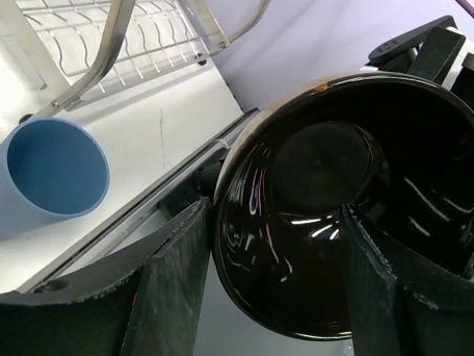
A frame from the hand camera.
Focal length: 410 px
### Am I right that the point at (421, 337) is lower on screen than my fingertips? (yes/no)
Yes.

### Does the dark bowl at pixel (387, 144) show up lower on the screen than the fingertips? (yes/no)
No.

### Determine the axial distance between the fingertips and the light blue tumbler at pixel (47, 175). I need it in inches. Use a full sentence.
The axial distance from the jaws to the light blue tumbler at pixel (47, 175) is 6.1 in.

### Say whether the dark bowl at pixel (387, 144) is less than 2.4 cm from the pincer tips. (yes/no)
no

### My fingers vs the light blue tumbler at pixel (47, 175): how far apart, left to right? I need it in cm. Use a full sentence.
Centering the tool tip on the light blue tumbler at pixel (47, 175) calls for a sideways translation of 23.3 cm left.

